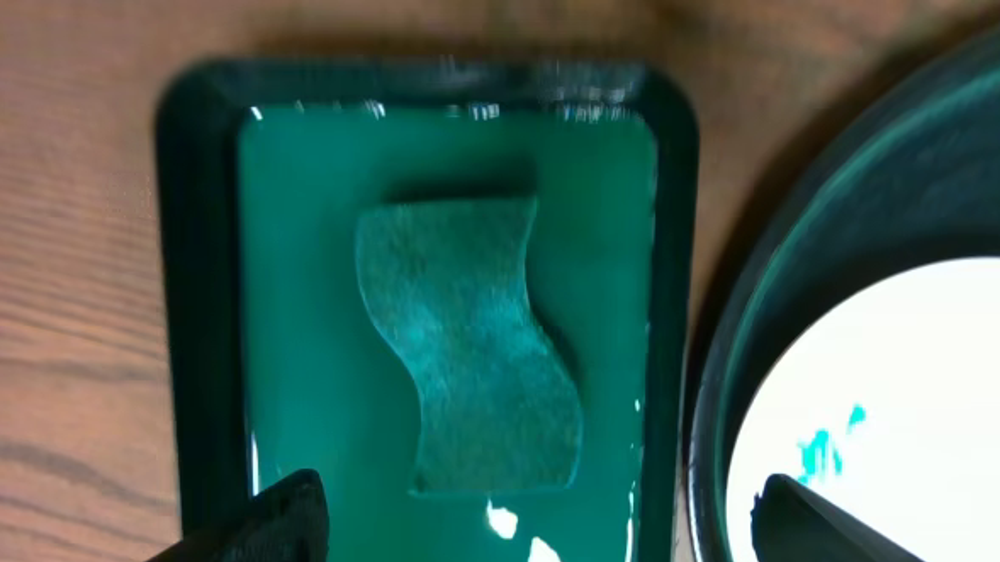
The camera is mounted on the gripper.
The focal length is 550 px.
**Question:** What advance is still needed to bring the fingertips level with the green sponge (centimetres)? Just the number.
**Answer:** 11

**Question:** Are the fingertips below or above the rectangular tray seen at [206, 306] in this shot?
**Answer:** below

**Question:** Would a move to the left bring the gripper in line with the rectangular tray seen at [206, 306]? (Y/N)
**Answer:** Y

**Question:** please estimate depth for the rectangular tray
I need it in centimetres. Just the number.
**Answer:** 22

